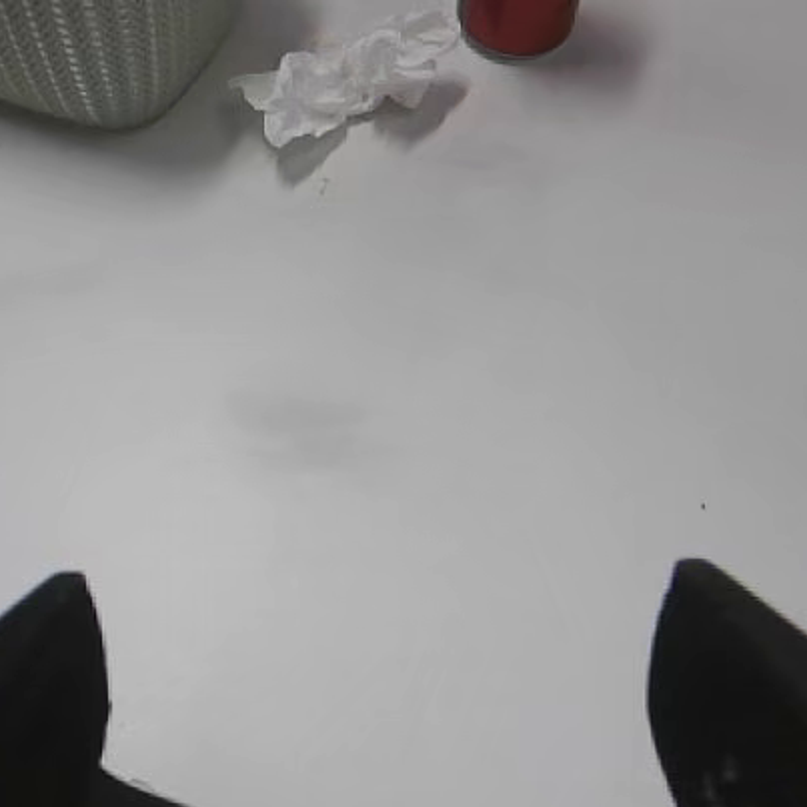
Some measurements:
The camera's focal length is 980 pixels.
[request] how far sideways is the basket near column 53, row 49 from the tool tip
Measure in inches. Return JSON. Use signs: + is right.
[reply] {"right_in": -4.7}
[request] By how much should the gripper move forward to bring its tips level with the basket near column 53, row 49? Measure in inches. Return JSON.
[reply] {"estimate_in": 12.0}
